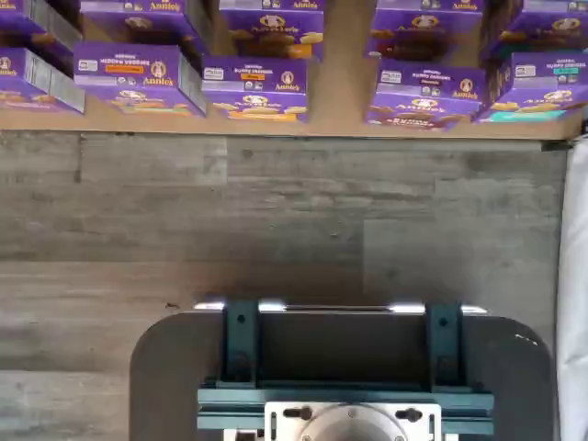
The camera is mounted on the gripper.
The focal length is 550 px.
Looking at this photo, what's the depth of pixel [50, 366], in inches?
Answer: It's roughly 39.8 inches from the lens.
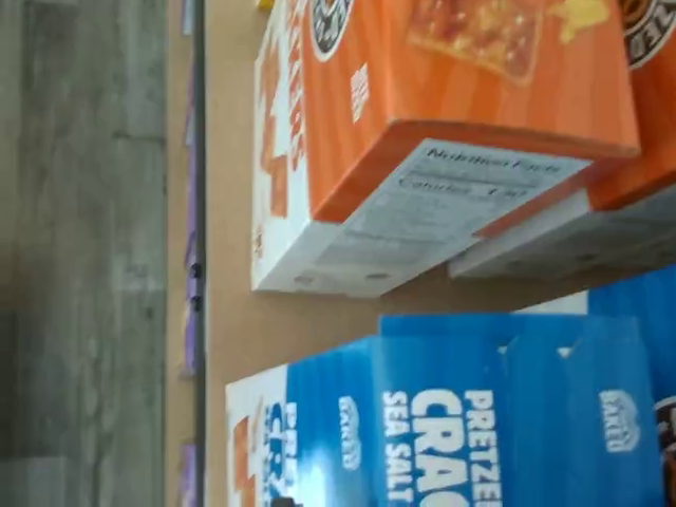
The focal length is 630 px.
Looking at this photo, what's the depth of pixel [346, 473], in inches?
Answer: It's roughly 5.7 inches from the lens.
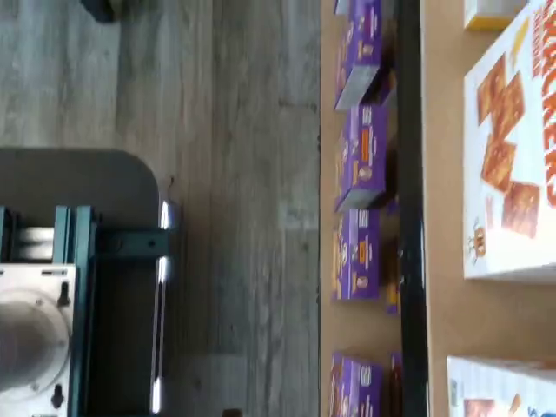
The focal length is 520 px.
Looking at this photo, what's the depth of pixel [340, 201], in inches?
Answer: It's roughly 36.3 inches from the lens.
